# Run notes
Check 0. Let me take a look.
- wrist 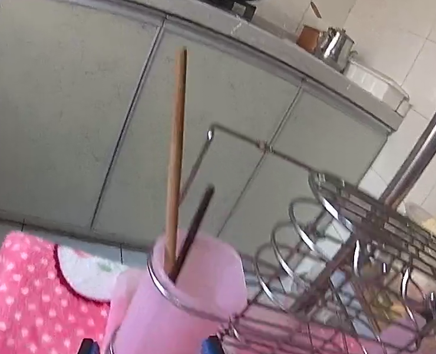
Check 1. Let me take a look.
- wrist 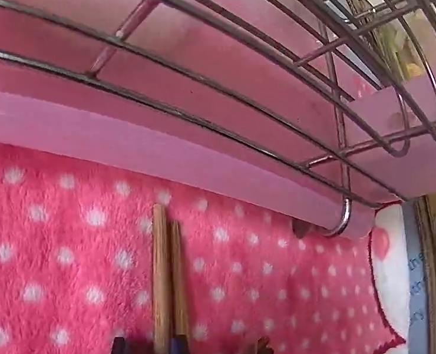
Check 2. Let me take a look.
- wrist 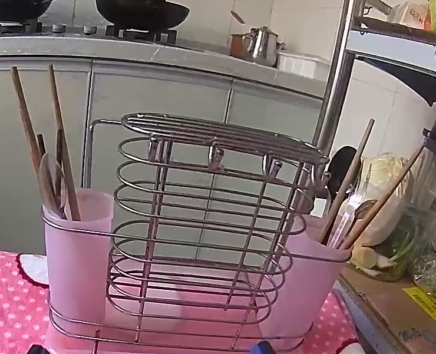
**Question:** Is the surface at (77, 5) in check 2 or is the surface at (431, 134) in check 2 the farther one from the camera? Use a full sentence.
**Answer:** Between the surface at (77, 5) in check 2 and the surface at (431, 134) in check 2, the greater distance from the camera belongs to the surface at (77, 5) in check 2.

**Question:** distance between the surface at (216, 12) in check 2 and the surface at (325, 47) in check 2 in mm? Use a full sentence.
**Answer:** The estimated distance from the surface at (325, 47) in check 2 to the surface at (216, 12) in check 2 is 525mm.

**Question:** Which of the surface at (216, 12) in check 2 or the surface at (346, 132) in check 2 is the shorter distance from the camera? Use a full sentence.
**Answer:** Of the surface at (216, 12) in check 2 and the surface at (346, 132) in check 2, the lower depth value goes to the surface at (346, 132) in check 2.

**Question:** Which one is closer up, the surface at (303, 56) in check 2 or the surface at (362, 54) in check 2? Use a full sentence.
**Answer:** Of the surface at (303, 56) in check 2 and the surface at (362, 54) in check 2, the camera is closer to the surface at (362, 54) in check 2.

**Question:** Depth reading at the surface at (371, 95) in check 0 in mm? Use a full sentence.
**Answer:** The surface at (371, 95) in check 0 lies at roughly 1028mm from the camera.

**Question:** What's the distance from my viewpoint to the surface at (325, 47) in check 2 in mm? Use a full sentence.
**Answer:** The surface at (325, 47) in check 2 has a depth from the camera of 1256mm.

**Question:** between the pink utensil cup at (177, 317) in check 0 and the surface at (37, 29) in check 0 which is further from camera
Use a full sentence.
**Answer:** As for the pink utensil cup at (177, 317) in check 0 and the surface at (37, 29) in check 0, the farther away is the surface at (37, 29) in check 0.

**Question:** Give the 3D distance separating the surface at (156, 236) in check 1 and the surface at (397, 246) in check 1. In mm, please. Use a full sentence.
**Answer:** The distance separating the surface at (156, 236) in check 1 and the surface at (397, 246) in check 1 is roughly 237mm.

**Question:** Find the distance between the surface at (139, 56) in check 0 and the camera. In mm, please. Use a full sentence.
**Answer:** The surface at (139, 56) in check 0 lies at roughly 828mm from the camera.

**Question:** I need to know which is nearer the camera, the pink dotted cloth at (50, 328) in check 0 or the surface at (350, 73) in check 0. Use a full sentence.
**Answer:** For the pink dotted cloth at (50, 328) in check 0 versus the surface at (350, 73) in check 0, closer to the camera is the pink dotted cloth at (50, 328) in check 0.

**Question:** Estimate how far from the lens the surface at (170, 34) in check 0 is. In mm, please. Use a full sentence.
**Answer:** Measured from the camera, the surface at (170, 34) in check 0 is 820mm away.

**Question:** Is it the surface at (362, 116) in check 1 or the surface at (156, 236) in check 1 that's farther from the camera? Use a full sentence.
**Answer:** Checking the surface at (362, 116) in check 1 against the surface at (156, 236) in check 1, the farther from the camera turns out to be the surface at (362, 116) in check 1.

